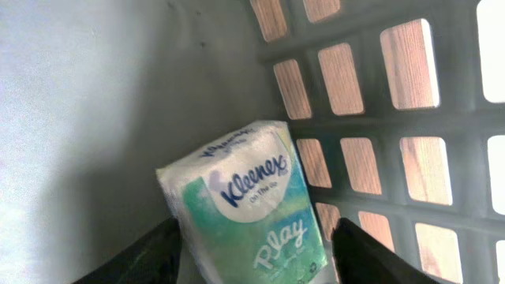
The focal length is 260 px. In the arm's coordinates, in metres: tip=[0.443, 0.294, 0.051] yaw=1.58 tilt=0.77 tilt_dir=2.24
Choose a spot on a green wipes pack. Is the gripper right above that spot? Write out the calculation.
Green wipes pack: pixel (233, 185)
Spot straight below the gripper: (251, 233)
Error right in the picture ~ -0.010 m
Error up in the picture ~ 0.019 m
Picture right, in the arm's axes = (cos(yaw), sin(yaw)) = (cos(1.58), sin(1.58)) = (-0.009, 1.000)
Picture up, in the arm's axes = (-sin(yaw), cos(yaw)) = (-1.000, -0.009)
Move = error right * picture right + error up * picture up = -0.010 * (-0.009, 1.000) + 0.019 * (-1.000, -0.009) = (-0.019, -0.010) m
New position = tip + move = (0.443, 0.294) + (-0.019, -0.010) = (0.424, 0.284) m
Length of the move = sqrt((-0.019)**2 + (-0.010)**2) = 0.021 m
Lined up (within 0.02 m)? 0.021 >= 0.02, so no
